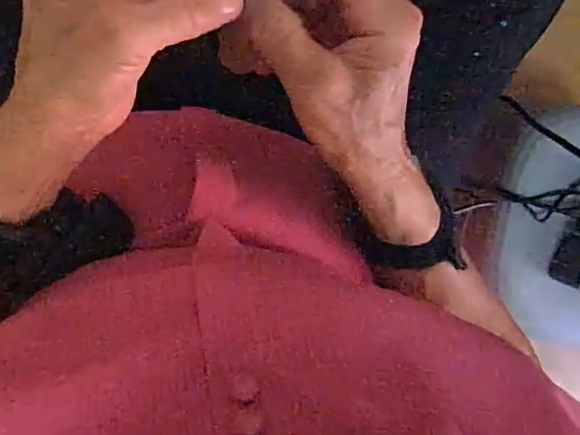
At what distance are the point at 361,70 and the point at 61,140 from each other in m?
0.132

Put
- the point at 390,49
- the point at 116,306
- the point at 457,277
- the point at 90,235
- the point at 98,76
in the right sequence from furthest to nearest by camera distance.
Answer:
the point at 457,277
the point at 90,235
the point at 116,306
the point at 390,49
the point at 98,76

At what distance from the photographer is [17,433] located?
0.656 feet

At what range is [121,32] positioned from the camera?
203mm

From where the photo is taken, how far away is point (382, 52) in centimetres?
24.0

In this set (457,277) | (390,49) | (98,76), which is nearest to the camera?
(98,76)

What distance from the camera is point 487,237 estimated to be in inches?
24.23

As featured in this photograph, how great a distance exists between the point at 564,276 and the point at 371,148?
0.428m

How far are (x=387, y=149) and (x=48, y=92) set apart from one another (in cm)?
15.3

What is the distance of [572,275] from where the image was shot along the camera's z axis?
1.960 ft

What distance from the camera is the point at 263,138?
0.344 meters

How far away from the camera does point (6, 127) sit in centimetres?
22.3

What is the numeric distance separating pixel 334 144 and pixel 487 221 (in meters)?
0.408

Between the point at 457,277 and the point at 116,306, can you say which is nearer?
the point at 116,306

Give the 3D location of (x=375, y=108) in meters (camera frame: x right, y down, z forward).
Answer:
(0.038, -0.050, 0.250)

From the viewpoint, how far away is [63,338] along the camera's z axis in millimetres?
240

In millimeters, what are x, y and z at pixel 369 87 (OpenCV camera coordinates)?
(34, -58, 244)

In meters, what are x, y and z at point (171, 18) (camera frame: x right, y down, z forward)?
(-0.047, -0.079, 0.211)

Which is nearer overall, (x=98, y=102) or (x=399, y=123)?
(x=98, y=102)

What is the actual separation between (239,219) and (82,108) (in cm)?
11.9

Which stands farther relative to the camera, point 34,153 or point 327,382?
point 327,382

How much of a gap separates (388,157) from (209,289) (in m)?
0.111

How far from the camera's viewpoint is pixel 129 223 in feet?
1.003
